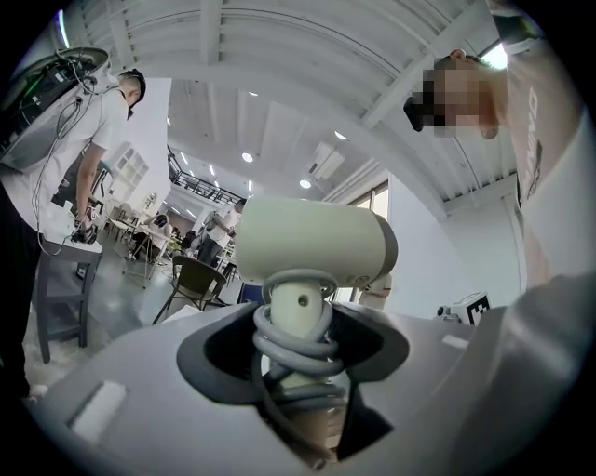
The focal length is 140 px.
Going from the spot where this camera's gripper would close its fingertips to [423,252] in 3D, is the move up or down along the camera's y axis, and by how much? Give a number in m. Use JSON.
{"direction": "down", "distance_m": 0.255}

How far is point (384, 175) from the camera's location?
377.9cm

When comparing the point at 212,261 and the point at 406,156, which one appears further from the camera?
the point at 212,261

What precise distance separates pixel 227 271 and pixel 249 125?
239.32 inches

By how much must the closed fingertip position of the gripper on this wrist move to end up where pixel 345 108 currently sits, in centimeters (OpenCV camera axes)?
(56.1, -140.3, 103.2)

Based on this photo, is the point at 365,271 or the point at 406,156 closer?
the point at 365,271

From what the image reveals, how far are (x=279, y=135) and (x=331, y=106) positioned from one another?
495.4cm

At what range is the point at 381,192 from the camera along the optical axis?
157.83 inches

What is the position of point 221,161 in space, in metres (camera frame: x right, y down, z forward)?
(-3.657, -3.748, 6.264)

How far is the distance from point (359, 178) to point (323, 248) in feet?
17.396

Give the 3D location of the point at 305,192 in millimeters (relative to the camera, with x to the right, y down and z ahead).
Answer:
(701, -2208, 7271)

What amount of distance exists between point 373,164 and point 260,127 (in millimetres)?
4645

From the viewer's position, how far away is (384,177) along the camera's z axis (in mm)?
3841

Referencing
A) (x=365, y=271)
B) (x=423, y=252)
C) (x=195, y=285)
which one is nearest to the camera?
(x=365, y=271)

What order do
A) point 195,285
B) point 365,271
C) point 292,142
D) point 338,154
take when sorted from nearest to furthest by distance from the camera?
point 365,271
point 195,285
point 338,154
point 292,142

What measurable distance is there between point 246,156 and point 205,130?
10.027ft

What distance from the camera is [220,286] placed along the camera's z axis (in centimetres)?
117.8

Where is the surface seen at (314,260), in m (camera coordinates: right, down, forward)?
(0.015, 0.018, 0.095)

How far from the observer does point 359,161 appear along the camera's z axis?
4522 mm

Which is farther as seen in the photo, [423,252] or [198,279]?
[423,252]

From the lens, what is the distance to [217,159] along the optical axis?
6.197 metres

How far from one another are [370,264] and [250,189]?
892.3 cm

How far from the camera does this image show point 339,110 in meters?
1.094

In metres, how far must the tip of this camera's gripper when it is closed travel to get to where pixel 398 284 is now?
2.857

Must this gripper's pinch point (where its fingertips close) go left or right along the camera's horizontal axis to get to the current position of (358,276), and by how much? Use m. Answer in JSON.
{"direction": "right", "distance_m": 0.044}

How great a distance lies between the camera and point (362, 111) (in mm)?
1132

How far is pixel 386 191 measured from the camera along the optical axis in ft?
12.404
